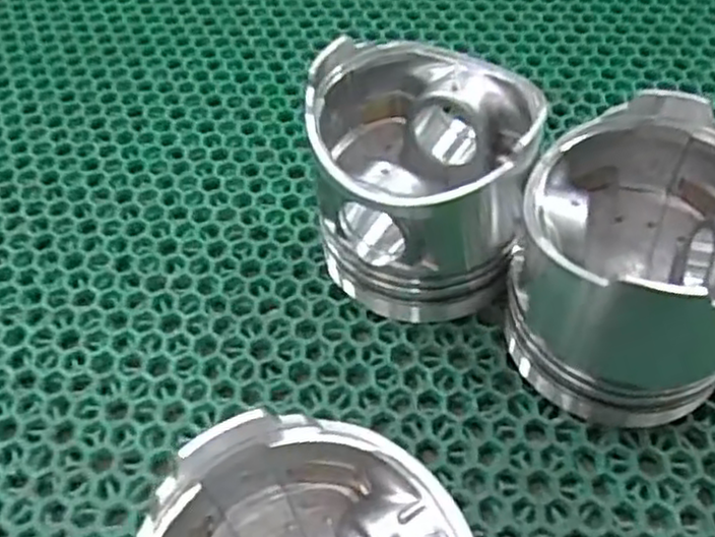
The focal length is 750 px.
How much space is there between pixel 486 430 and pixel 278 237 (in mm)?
133

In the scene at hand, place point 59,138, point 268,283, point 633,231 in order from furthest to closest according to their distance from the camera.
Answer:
point 59,138
point 268,283
point 633,231

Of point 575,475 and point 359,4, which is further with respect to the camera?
point 359,4

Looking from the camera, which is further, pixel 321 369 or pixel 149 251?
pixel 149 251

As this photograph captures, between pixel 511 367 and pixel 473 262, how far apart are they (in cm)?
4.6

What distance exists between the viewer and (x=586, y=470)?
27.8cm

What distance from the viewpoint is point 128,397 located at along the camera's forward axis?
0.31m

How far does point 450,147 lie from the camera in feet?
1.06

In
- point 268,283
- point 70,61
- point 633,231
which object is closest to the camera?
point 633,231

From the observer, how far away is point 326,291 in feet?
1.09

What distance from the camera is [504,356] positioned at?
0.31m

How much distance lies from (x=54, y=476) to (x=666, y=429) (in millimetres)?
235

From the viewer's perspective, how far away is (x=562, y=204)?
0.26 metres

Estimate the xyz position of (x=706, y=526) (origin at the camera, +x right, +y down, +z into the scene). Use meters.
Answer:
(0.124, 0.092, 0.262)

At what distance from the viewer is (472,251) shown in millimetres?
304

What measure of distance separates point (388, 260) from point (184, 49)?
0.754 ft

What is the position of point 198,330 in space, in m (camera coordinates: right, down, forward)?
(-0.068, 0.026, 0.324)

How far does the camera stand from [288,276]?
33.9 cm

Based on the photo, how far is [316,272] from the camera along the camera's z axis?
33.9cm

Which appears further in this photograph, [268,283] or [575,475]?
[268,283]

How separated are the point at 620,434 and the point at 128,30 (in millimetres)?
362

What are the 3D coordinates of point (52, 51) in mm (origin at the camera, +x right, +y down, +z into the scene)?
(-180, -128, 449)

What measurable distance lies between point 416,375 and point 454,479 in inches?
1.79
